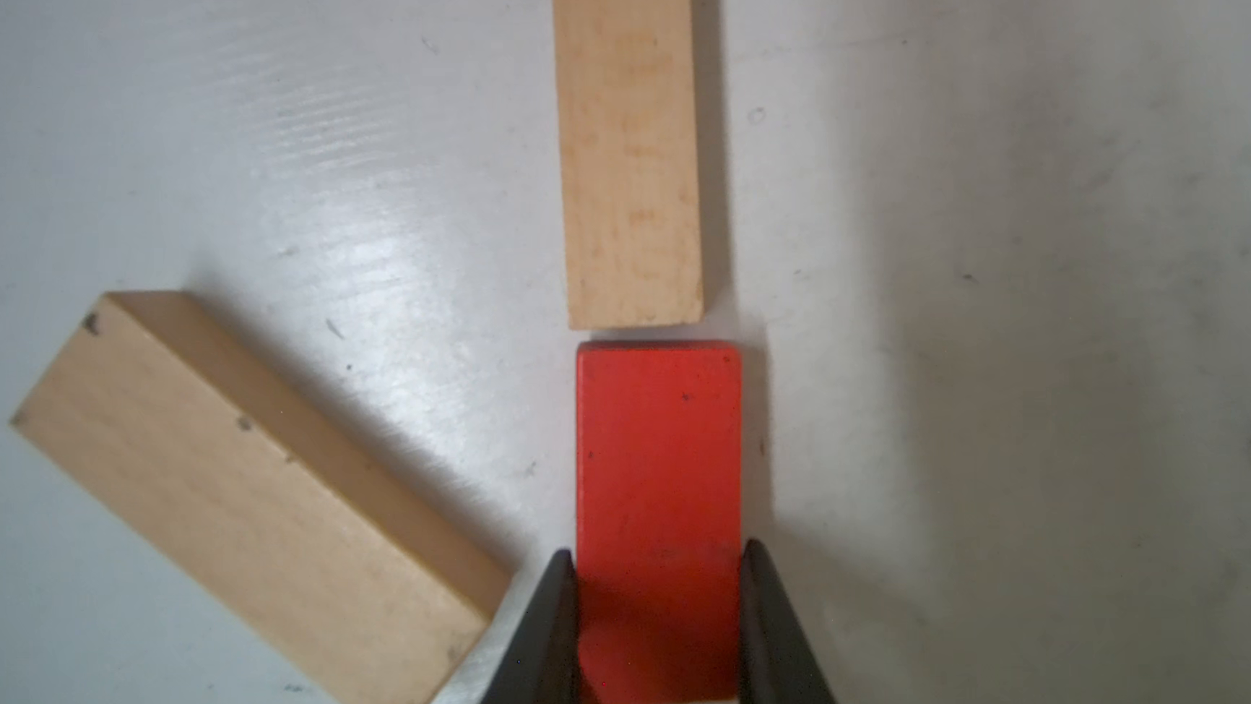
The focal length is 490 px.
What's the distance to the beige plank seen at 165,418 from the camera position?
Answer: 8.5 cm.
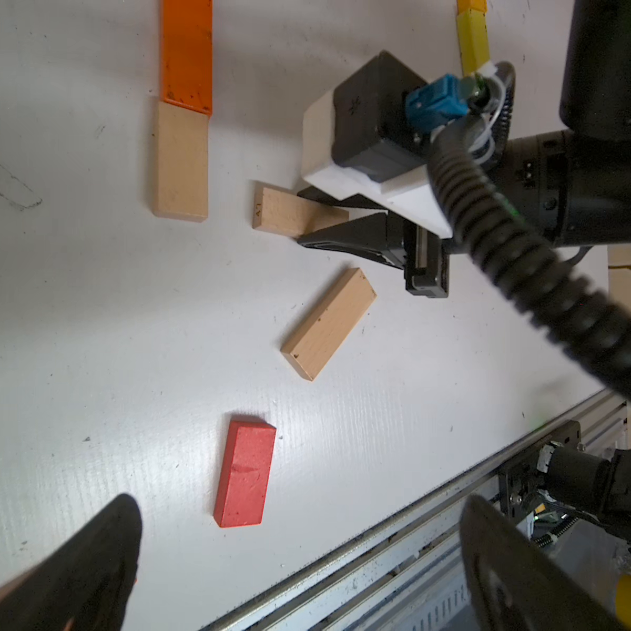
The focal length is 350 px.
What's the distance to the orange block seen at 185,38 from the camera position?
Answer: 20.6 cm.
